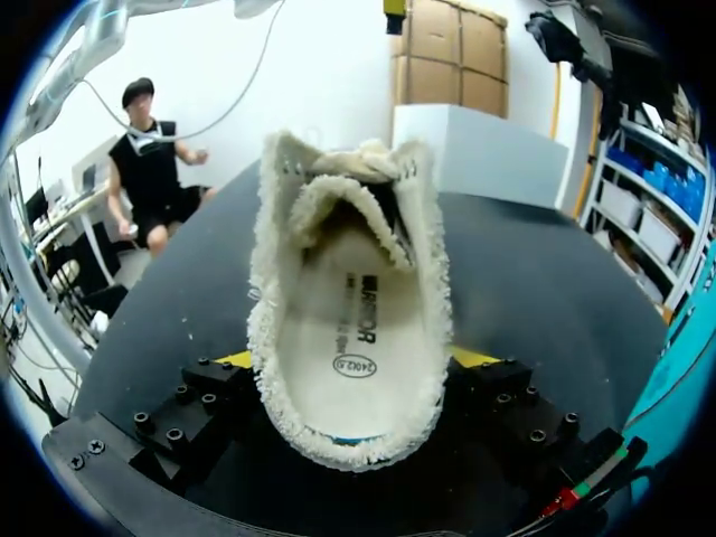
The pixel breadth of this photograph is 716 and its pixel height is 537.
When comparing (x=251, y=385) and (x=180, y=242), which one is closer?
(x=251, y=385)

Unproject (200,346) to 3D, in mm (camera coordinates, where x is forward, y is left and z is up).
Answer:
(117, 97, -50)

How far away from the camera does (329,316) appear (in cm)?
11.2

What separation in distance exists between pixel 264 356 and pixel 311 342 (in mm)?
30

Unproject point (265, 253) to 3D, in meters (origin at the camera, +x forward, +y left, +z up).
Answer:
(0.086, 0.035, 0.005)

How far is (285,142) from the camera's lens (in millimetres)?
103

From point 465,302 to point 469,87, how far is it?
61.70 inches

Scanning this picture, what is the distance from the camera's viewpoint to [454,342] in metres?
0.130

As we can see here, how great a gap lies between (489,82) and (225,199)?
1.674m

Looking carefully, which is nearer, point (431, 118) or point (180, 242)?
point (180, 242)

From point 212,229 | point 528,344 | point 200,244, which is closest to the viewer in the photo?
point 528,344

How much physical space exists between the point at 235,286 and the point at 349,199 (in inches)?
4.42

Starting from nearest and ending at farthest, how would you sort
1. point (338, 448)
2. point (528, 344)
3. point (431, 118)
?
point (338, 448) < point (528, 344) < point (431, 118)

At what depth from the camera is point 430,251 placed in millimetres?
91

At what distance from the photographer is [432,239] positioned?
9.2 centimetres

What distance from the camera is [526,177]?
1.079 feet

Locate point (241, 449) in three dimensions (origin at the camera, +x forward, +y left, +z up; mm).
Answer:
(74, 54, -84)

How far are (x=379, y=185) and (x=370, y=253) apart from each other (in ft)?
0.166

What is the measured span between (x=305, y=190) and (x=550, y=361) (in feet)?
0.602

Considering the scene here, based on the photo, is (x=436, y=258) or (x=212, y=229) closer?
(x=436, y=258)

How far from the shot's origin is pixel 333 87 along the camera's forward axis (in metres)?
1.131

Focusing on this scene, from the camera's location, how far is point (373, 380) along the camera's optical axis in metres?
0.083

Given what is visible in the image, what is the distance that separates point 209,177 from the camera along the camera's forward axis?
54.58 inches
